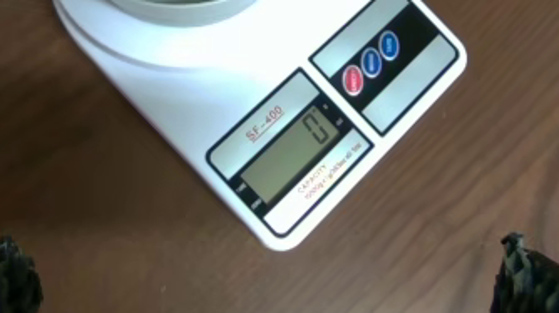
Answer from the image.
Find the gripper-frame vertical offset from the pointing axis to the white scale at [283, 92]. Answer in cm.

down: 5.1 cm

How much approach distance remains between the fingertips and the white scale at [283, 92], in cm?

~17.5 cm

